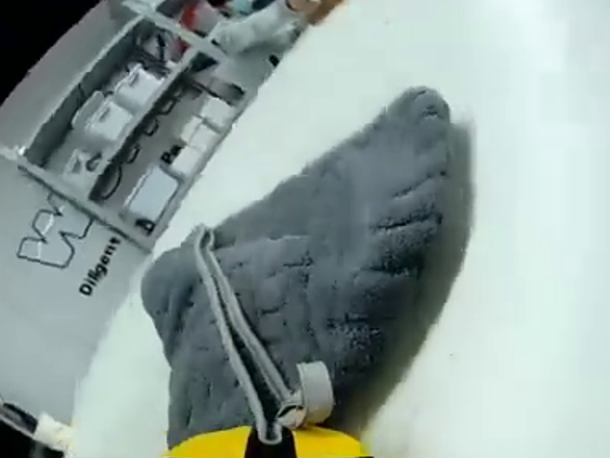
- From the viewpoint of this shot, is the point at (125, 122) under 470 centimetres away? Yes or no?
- yes
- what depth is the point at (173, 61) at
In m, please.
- 2.437 metres or so.
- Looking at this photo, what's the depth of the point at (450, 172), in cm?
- 15.7 centimetres from the camera.
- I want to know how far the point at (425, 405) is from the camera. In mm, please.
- About 98 millimetres.
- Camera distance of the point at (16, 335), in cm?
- I'd estimate 179.4 centimetres.
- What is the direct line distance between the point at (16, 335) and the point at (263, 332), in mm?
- Looks like 2808 millimetres.
